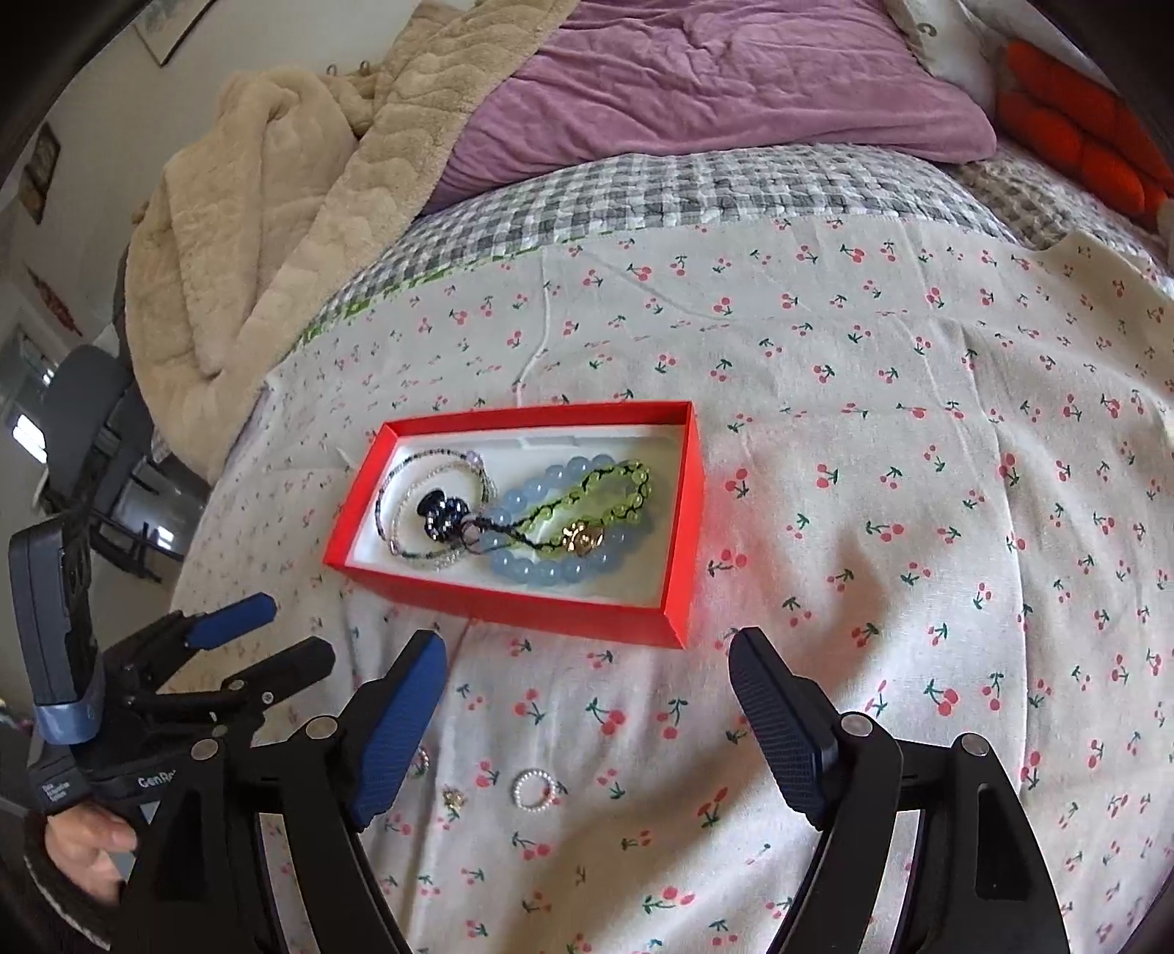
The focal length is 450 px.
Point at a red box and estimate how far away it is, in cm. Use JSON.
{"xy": [662, 624], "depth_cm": 15.7}
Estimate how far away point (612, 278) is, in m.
0.302
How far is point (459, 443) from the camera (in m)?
0.236
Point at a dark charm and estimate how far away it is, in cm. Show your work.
Location: (442, 511)
Opposite edges: (433, 539), (447, 497)
Size in pixels = √((447 - 433)² + (539 - 497)²) = 44 px
True size ≈ 2.1 cm
Depth = focal length × true size / size in pixels = 450 × 2.1 / 44 = 21.5 cm
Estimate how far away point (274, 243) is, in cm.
52.7
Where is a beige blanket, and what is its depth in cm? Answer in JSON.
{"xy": [312, 173], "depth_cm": 53.0}
